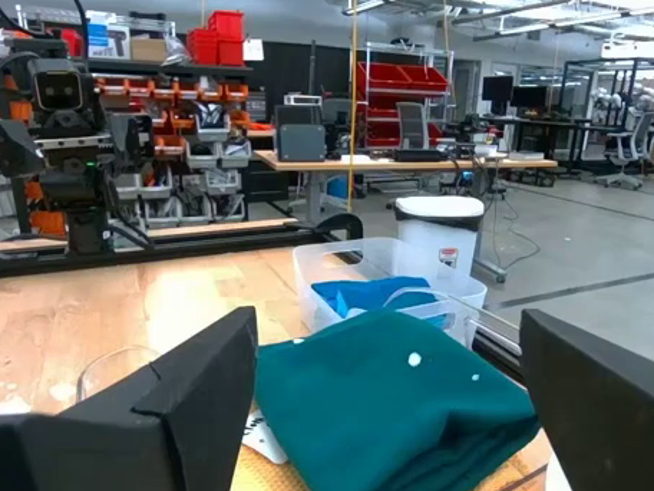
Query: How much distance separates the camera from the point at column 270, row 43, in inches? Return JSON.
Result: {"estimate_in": 196.0}
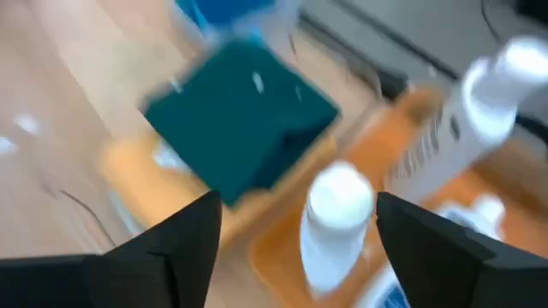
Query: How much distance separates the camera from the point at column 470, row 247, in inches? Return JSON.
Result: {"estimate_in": 2.5}
